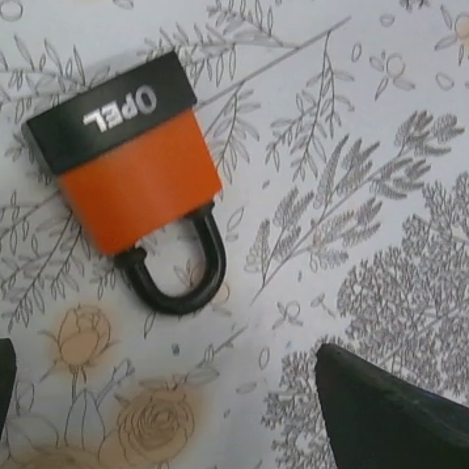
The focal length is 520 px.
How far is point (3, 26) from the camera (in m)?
0.142
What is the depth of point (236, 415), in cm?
18.1
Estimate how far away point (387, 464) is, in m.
0.102
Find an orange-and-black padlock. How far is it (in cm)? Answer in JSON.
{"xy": [123, 147], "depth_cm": 13.4}
